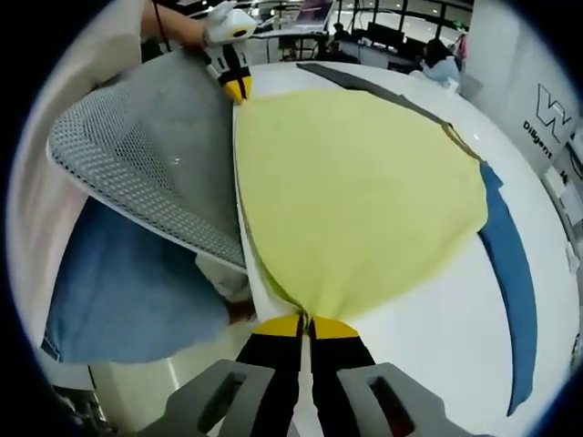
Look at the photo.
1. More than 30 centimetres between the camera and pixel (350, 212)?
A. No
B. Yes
A.
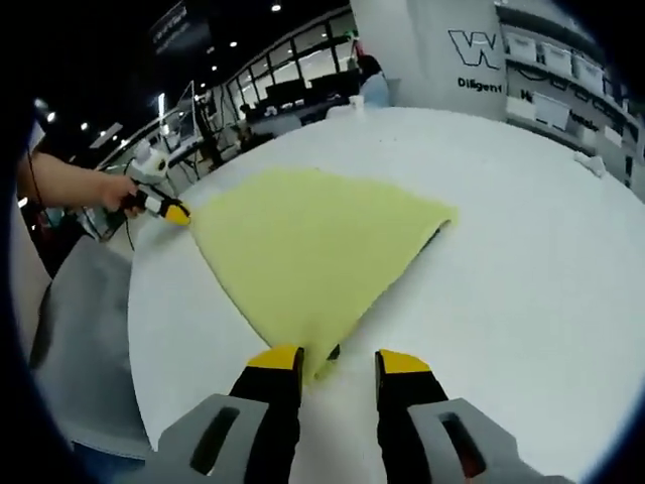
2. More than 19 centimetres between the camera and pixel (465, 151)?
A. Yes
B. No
A.
